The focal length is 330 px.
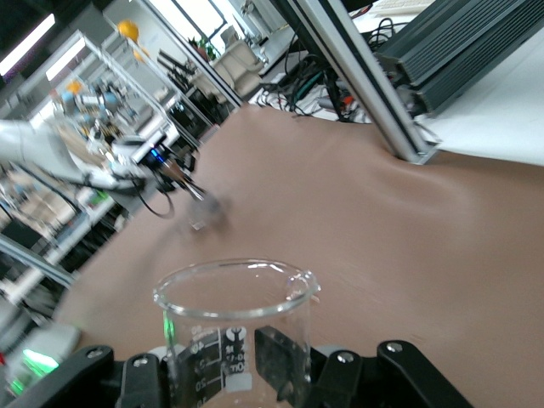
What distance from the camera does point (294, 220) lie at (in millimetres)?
631

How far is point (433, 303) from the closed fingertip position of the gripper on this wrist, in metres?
0.264

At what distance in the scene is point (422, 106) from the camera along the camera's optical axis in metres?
0.570

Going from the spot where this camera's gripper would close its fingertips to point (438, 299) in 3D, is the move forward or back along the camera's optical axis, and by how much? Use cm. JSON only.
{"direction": "forward", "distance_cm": 18.6}

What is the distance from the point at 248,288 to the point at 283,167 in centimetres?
69.2

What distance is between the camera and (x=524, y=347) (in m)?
0.275

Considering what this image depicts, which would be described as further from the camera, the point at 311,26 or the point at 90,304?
the point at 90,304

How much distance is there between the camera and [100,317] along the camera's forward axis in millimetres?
988

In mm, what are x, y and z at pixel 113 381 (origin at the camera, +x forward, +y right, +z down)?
(101, -50, 54)

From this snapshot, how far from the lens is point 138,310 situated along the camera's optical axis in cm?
83.5

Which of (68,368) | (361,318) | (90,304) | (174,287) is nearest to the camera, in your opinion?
(68,368)

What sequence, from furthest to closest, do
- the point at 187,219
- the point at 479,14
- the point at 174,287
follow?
the point at 187,219, the point at 479,14, the point at 174,287

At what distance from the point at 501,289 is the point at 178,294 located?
323 millimetres

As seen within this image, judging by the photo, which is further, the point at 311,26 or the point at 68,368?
the point at 311,26

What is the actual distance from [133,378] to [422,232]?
1.294 feet

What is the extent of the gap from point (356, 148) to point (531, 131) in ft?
0.933

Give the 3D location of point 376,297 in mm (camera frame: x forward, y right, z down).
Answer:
(402, 126, 112)

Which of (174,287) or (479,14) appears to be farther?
(479,14)

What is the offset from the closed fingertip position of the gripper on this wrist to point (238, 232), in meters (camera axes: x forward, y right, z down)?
(0.587, -0.070, 0.002)

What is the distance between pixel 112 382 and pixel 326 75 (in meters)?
0.804

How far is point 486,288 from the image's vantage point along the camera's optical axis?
1.064 ft

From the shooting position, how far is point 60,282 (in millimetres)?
1506

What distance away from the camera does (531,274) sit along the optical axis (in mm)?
307

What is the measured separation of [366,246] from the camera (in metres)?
0.464

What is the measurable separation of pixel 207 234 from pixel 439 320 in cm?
62.7

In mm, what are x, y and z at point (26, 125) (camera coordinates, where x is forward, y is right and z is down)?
(798, -606, -196)

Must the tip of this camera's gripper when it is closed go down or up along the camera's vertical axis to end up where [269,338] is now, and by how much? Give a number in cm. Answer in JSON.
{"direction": "up", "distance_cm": 1.9}
